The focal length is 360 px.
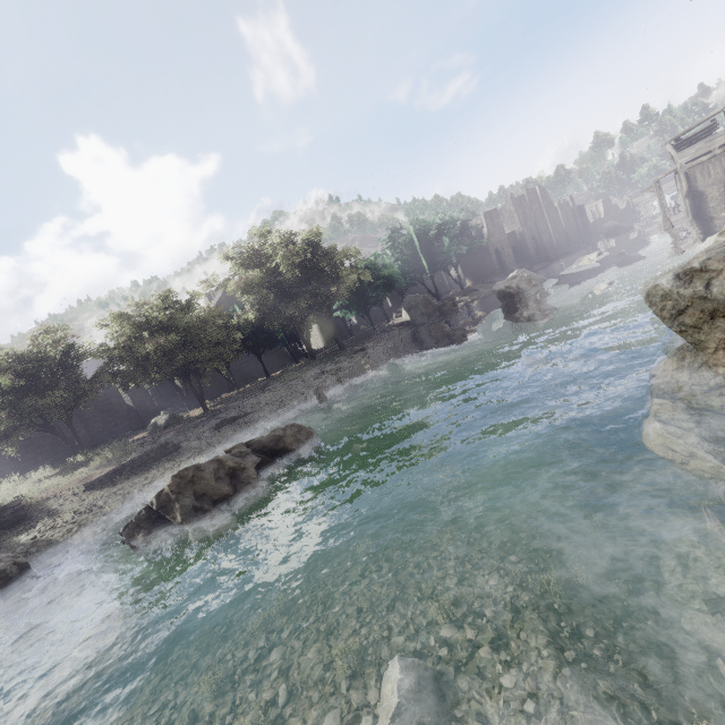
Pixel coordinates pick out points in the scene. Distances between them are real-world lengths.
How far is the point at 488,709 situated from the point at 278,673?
3.10m

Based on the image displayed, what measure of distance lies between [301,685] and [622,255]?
1737 inches

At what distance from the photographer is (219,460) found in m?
9.83

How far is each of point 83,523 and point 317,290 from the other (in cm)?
2293

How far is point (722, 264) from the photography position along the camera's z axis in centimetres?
629

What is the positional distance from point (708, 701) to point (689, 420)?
3874mm

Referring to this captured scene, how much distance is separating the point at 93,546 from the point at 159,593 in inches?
206

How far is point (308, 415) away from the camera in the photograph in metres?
19.1

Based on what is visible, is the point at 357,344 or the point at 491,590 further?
the point at 357,344

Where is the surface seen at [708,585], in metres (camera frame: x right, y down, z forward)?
(4.65, 2.99, 4.87)

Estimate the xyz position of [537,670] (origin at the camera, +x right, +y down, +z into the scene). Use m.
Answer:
(1.93, 3.40, 4.00)

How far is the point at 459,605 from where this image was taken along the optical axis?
16.9 feet

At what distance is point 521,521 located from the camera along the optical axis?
6.73 m

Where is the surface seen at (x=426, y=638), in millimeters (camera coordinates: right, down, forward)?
(864, 3724, 4895)

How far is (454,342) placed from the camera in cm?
2684

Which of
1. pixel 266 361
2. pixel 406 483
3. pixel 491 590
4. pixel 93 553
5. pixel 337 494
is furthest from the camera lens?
pixel 266 361

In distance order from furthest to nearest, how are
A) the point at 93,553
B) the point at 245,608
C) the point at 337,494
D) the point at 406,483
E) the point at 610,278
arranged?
the point at 610,278, the point at 93,553, the point at 337,494, the point at 406,483, the point at 245,608

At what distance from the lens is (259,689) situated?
518 cm

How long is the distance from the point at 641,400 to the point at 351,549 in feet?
27.4

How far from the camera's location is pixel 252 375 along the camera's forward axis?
1706 inches

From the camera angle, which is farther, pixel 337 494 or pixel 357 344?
pixel 357 344

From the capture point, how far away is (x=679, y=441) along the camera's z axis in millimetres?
5723

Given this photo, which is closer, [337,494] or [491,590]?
[491,590]
